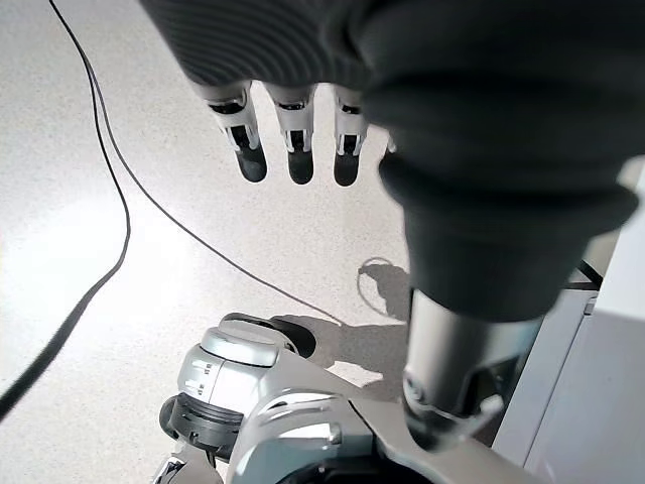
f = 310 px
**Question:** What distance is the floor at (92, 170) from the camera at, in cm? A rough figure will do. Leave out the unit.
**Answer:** 58

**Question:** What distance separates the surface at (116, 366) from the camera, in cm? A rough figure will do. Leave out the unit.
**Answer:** 56

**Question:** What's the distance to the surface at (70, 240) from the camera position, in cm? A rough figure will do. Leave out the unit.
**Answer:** 56

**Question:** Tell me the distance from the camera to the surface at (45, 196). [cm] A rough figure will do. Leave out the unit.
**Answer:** 55

